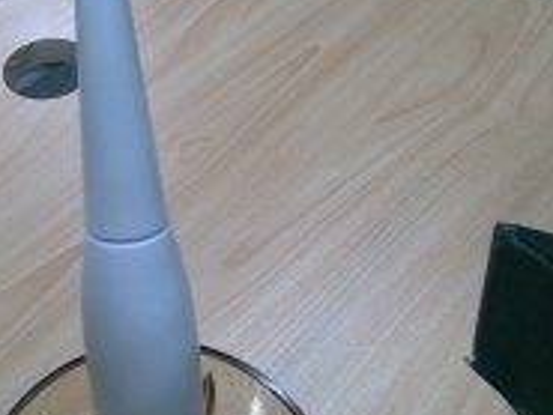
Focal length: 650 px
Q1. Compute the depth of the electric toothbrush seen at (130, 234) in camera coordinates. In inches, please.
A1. 4.4 in

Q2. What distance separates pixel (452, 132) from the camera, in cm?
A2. 34.4 cm

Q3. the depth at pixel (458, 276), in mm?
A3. 292 mm

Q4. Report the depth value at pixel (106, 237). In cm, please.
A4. 11.2 cm

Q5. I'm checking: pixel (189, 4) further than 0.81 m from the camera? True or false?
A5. False

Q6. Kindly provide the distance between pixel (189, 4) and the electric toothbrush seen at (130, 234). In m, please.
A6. 0.302 m

